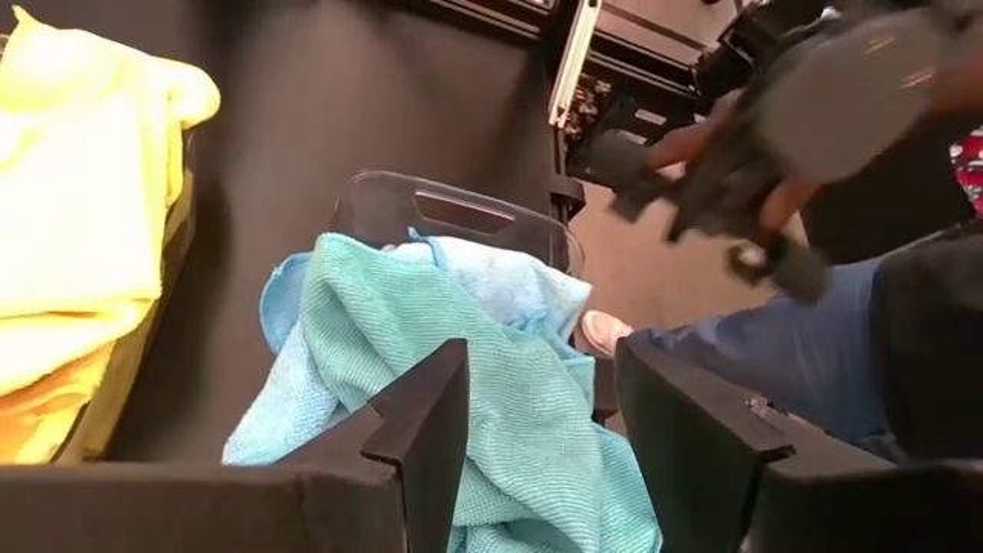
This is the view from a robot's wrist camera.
If I want the fingers aimed exactly at the yellow cloth @ column 100, row 102, how do I shift them without going forward?
204 mm to the left; 56 mm up
What direction, left or right, puts the gripper in line with the teal towel @ column 550, row 498?
right
In the gripper frame, what's the up/down move from the current aim to the teal towel @ column 550, row 498?
105 mm down
